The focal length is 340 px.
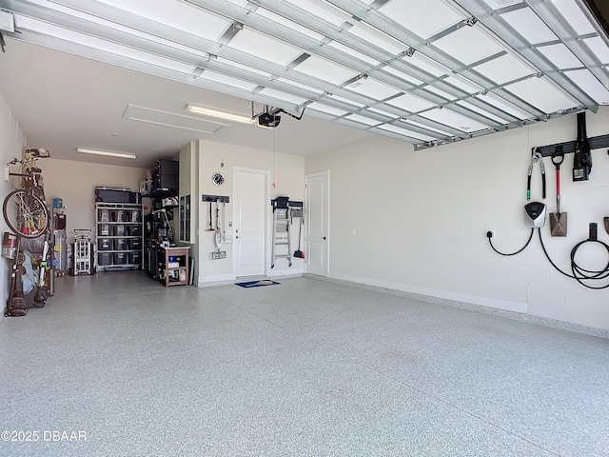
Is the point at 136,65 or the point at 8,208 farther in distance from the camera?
the point at 8,208

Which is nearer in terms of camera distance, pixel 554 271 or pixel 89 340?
pixel 89 340

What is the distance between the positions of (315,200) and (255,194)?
1.50m

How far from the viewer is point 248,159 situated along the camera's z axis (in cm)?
788

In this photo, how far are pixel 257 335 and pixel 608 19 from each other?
4.86m

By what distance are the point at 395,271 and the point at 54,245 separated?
791 centimetres

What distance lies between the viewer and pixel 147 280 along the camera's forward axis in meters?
8.15

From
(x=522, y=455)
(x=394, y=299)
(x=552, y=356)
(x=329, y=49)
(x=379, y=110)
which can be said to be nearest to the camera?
(x=522, y=455)

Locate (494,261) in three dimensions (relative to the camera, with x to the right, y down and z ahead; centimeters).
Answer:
(284, 49, 505)

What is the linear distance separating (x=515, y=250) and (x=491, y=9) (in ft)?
11.7

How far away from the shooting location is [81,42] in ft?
8.68

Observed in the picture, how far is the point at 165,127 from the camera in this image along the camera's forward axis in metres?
6.26

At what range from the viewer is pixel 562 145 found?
4.37 metres

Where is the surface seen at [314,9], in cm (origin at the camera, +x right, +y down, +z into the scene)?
(7, -152, 234)

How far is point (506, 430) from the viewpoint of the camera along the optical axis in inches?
83.7

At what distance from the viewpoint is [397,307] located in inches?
213

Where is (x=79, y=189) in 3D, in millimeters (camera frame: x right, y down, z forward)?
(-6452, -1105, 9664)

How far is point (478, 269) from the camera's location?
17.2ft

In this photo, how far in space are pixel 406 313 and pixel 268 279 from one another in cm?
390

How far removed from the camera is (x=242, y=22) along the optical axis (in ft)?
7.77

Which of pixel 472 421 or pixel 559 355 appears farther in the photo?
pixel 559 355

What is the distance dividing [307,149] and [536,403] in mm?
6567

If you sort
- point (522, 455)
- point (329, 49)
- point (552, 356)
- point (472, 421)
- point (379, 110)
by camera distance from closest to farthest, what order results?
point (522, 455) → point (472, 421) → point (329, 49) → point (552, 356) → point (379, 110)
